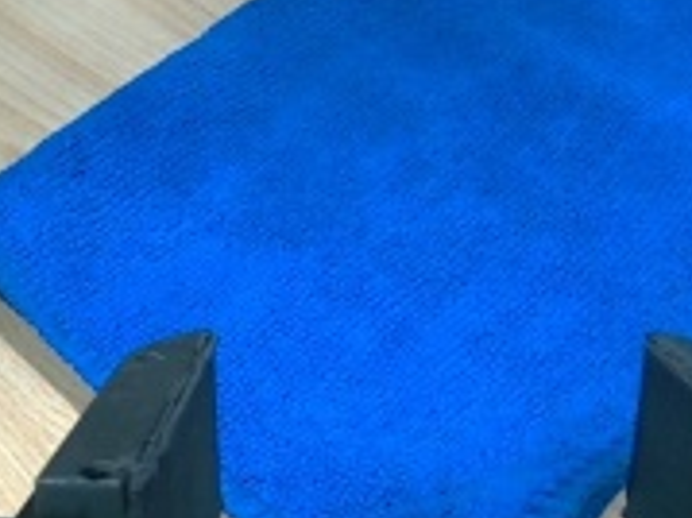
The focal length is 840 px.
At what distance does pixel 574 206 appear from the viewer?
0.592 feet

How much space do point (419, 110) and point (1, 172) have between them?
10.3 cm

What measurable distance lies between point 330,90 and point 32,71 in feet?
0.28

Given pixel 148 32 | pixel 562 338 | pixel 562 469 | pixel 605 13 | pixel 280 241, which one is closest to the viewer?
pixel 562 469

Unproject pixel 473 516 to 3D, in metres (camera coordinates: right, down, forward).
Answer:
(0.020, 0.041, 0.131)

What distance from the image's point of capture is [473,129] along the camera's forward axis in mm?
196

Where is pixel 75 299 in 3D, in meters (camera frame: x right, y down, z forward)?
(-0.057, 0.009, 0.178)

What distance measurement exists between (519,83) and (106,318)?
0.360 ft

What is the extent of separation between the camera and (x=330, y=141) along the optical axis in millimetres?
198

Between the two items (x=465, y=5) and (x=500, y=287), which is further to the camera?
(x=465, y=5)

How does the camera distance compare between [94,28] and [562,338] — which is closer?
[562,338]

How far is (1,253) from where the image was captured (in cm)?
18.5

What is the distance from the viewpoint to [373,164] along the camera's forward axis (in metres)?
0.19

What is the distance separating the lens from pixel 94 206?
191mm

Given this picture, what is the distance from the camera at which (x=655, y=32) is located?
210 mm

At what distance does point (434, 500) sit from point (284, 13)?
13.9 cm

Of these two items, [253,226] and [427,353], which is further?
[253,226]

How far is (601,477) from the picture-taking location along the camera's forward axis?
13.3cm

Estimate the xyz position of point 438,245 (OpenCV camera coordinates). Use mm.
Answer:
(20, -3, 178)

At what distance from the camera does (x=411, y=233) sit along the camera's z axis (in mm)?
180

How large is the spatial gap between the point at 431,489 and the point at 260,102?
0.11 metres

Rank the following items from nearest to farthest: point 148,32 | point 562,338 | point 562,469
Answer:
point 562,469 < point 562,338 < point 148,32
